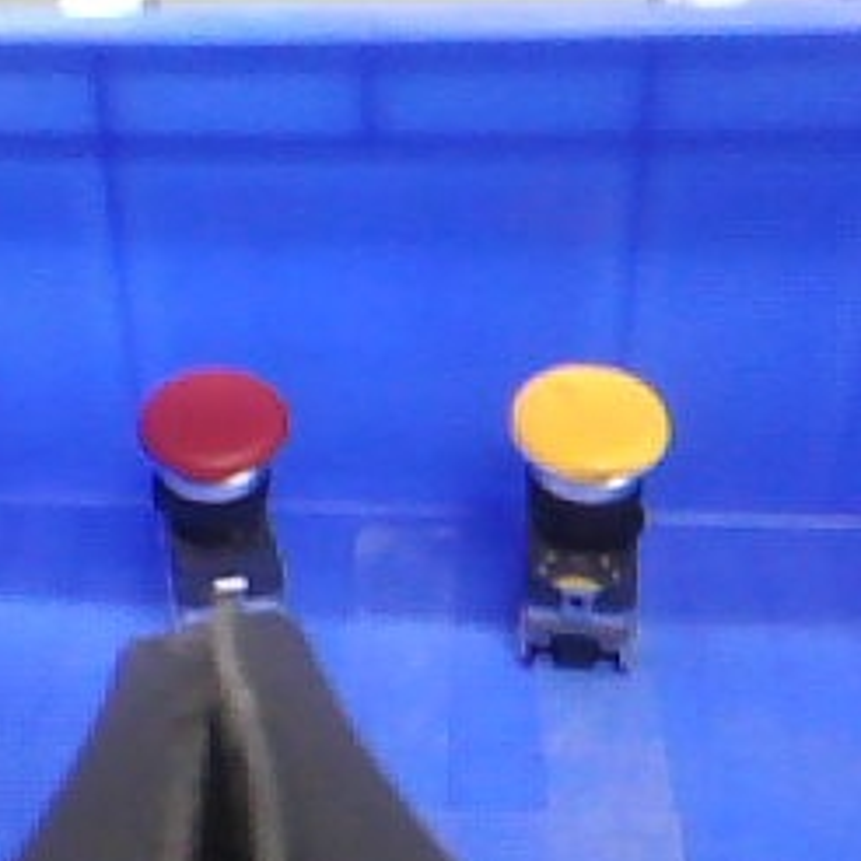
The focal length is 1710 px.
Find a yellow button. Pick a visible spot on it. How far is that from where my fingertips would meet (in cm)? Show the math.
Where the fingertips would meet: at (217, 754), depth ≈ 11.7 cm
Yellow button: at (589, 428), depth ≈ 38.8 cm
Ahead = object depth - fingertip depth = 38.8 - 11.7 = 27.1 cm
Right of the fingertips ≈ 8.6 cm
Down from the fingertips ≈ 0.0 cm
Straight-line distance = √(ahead² + right² + down²) = √(27.1² + 8.6² + 0.0²) = 28.4 cm
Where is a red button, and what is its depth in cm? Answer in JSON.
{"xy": [215, 428], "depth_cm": 39.7}
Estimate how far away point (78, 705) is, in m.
0.417
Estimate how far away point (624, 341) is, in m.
0.424
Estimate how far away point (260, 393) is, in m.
0.403
